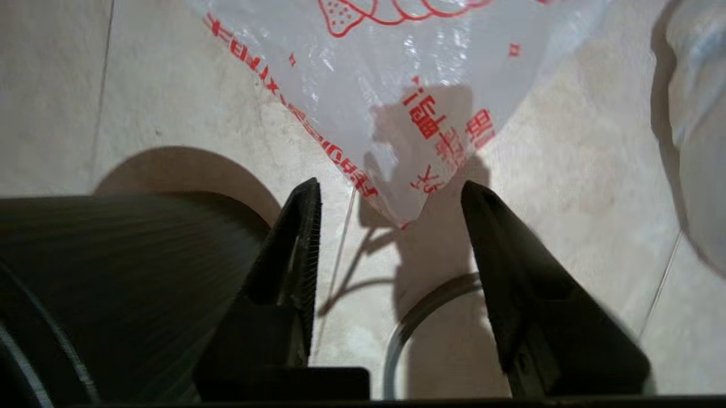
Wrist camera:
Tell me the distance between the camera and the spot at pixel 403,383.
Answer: 386 mm
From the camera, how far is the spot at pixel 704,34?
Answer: 272 mm
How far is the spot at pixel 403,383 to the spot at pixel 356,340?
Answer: 67 mm
